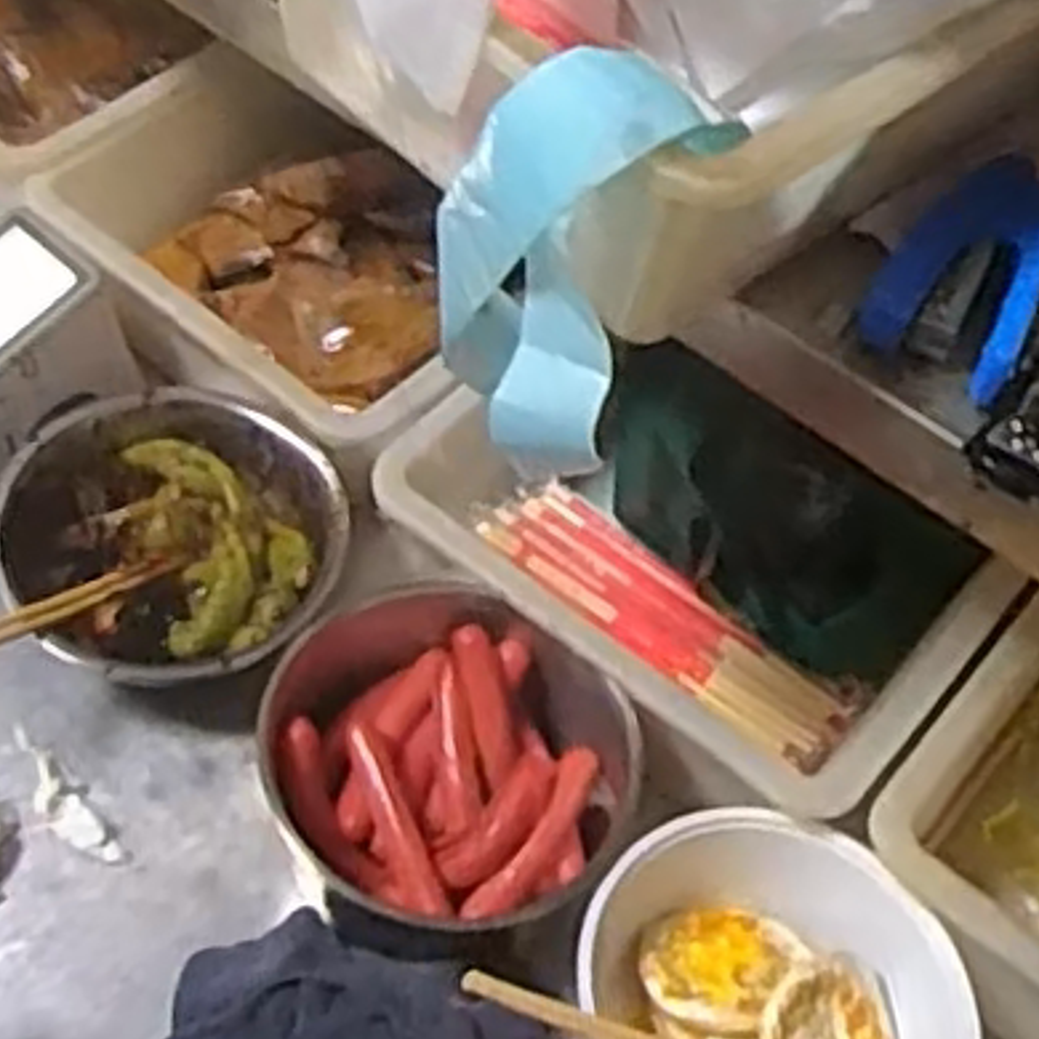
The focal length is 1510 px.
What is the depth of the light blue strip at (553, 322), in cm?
52.7
